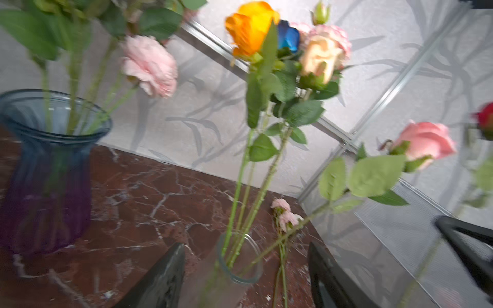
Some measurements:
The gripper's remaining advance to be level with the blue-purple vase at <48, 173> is 13.0 centimeters.
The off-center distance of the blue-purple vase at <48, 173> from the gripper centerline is 25.2 centimeters left.
